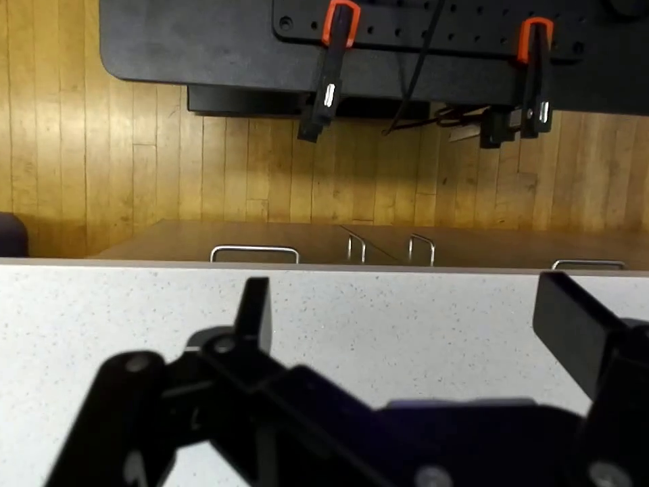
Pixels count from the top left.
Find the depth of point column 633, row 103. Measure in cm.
roughly 50.4 cm
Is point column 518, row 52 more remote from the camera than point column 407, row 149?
nope
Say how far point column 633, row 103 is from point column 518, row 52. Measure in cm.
roughly 14.0 cm
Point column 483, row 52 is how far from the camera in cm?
roughly 46.6 cm
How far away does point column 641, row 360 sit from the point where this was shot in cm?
roughly 10.1 cm
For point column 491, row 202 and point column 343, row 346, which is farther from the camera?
point column 491, row 202
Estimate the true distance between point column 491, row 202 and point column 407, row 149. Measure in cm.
roughly 29.4 cm
